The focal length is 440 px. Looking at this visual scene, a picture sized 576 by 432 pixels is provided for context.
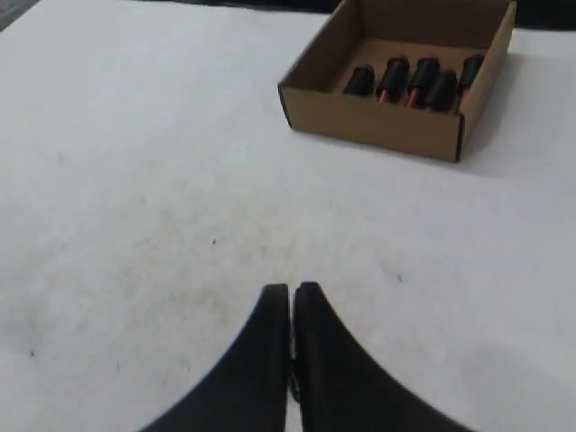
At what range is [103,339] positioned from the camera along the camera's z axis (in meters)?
0.31

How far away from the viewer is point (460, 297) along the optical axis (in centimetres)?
27.7

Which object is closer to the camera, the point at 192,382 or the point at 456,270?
the point at 192,382

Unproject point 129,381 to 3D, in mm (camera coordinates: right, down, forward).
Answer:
(-103, 117, 284)

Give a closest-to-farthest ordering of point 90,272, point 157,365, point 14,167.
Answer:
point 157,365 < point 90,272 < point 14,167

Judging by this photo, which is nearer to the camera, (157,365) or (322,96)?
(157,365)

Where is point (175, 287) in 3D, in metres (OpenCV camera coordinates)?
(-0.085, 0.067, 0.326)

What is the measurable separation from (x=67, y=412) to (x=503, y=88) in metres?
0.42

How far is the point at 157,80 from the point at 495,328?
0.43 metres

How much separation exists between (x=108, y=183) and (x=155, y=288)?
0.14 m

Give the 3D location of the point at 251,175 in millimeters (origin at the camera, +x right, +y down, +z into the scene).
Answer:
(-34, -19, 389)

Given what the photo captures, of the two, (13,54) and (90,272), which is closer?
(90,272)

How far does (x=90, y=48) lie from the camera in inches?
23.53

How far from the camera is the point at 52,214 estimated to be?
0.41m

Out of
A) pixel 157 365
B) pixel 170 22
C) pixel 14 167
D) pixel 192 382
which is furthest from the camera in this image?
pixel 170 22

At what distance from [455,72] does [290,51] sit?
0.610 ft

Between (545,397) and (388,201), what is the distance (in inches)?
6.26

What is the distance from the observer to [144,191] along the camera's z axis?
0.40 meters

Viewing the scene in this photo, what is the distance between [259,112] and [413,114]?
6.64 inches

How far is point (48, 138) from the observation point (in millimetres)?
487

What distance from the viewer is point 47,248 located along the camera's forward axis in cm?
37.8

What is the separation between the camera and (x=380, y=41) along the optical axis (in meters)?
0.46

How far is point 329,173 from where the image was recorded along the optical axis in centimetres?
37.2
